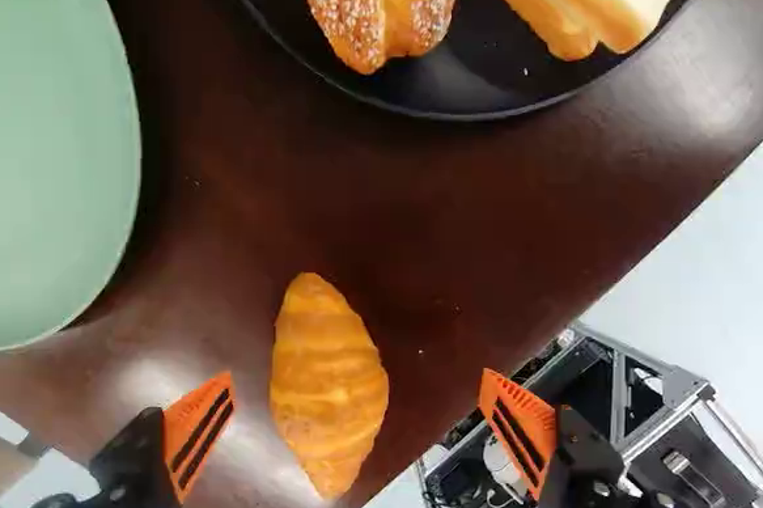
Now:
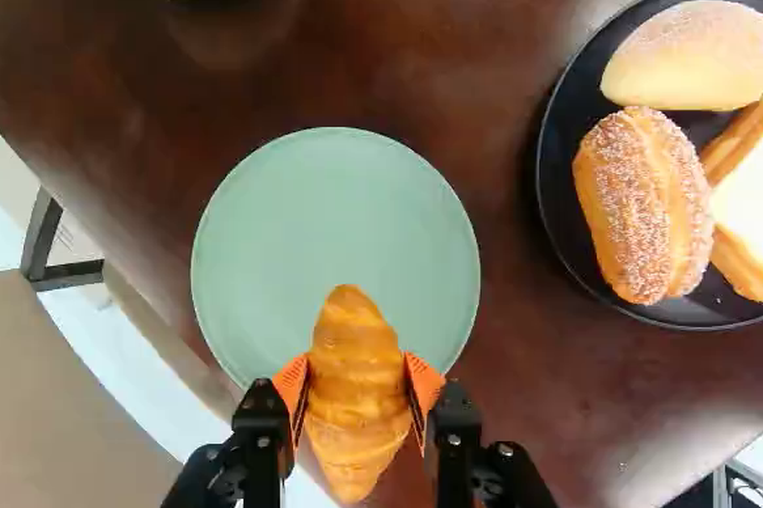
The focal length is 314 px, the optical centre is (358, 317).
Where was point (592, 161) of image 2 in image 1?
out of view
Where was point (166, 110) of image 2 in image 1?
out of view
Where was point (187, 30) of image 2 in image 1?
out of view
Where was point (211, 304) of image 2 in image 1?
out of view
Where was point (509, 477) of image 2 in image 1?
on the gripper
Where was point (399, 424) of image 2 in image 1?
moved
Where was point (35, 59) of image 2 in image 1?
out of view
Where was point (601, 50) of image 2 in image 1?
out of view
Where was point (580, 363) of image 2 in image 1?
[338, 208]
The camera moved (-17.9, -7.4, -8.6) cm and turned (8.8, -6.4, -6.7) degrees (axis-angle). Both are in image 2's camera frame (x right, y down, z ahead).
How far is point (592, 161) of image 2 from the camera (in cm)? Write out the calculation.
In image 1: out of view, so can't triangulate
Estimated depth: about 21.7 cm
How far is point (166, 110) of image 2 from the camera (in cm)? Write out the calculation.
In image 1: out of view, so can't triangulate
Estimated depth: about 29.0 cm
